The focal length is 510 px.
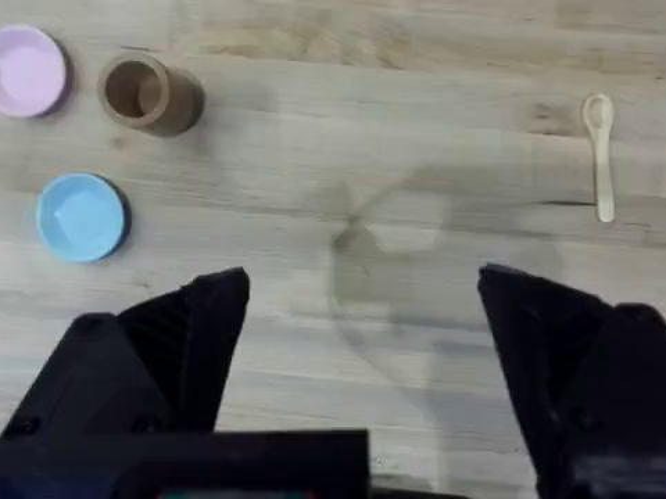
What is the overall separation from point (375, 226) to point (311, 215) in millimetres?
58

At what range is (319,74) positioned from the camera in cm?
44.4

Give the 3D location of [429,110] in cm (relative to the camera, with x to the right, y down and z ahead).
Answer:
(8.5, -12.3, 44.0)

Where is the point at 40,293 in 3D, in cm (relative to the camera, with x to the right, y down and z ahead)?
(-26.6, 4.0, 47.9)

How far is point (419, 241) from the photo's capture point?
1.477 feet

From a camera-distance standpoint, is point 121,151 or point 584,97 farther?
point 121,151

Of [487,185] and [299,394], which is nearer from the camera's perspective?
[487,185]

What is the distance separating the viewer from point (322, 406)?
46.9 cm

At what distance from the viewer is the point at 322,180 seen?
452 millimetres

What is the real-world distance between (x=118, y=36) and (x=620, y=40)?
438 millimetres

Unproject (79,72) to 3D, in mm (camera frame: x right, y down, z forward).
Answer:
(-224, -157, 460)

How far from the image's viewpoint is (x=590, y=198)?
0.436 meters

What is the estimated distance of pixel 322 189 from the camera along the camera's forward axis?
17.82 inches

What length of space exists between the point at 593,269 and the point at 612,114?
0.450 ft

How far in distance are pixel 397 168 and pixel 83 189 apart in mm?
279

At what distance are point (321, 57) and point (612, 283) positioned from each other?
327 millimetres

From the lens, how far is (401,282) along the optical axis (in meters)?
0.454

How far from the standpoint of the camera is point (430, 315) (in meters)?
0.455

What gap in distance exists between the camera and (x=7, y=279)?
1.576 ft

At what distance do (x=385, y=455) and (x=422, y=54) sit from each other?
0.363 m

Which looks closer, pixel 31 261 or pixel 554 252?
pixel 554 252
